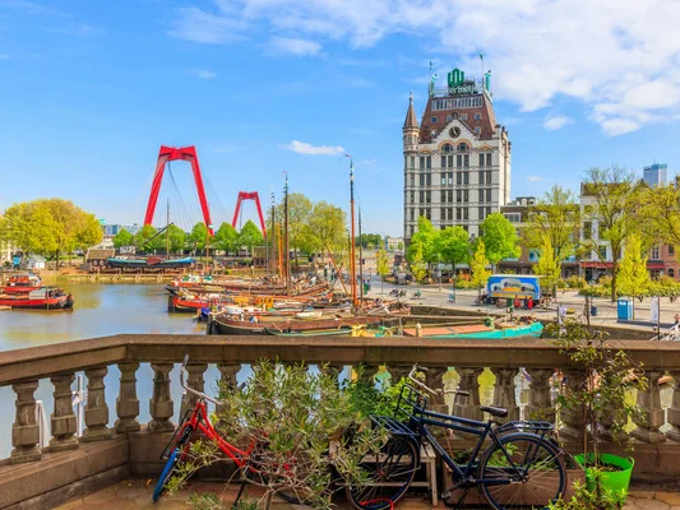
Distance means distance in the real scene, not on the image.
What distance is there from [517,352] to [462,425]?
0.76 m

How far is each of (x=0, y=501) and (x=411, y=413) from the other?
284cm

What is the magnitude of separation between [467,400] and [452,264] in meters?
65.8

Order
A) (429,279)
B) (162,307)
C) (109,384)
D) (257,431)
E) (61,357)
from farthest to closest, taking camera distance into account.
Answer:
(429,279) → (162,307) → (109,384) → (61,357) → (257,431)

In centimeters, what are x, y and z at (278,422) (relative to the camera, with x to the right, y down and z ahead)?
(-37, 103, 335)

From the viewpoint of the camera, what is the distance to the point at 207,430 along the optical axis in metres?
3.95

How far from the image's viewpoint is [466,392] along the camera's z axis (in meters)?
4.28

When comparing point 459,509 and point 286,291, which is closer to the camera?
point 459,509

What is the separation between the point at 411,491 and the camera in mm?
4034

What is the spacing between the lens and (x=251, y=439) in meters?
3.60

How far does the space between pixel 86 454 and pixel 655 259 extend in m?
66.3

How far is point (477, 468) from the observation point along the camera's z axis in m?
3.83

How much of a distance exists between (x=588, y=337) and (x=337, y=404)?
204cm

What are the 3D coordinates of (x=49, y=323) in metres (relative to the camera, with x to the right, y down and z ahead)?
(-21.63, 5.08, 41.11)

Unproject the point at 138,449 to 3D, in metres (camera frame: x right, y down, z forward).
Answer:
(-1.64, 1.58, 4.47)

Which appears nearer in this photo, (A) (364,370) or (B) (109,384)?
(A) (364,370)

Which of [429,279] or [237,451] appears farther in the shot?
[429,279]

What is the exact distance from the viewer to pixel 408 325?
35395 mm

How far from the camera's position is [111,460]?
4.34 meters

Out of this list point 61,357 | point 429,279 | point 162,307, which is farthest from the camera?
point 429,279

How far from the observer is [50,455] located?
4073 mm

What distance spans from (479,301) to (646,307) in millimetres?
12076

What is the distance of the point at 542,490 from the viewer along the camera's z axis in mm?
3825
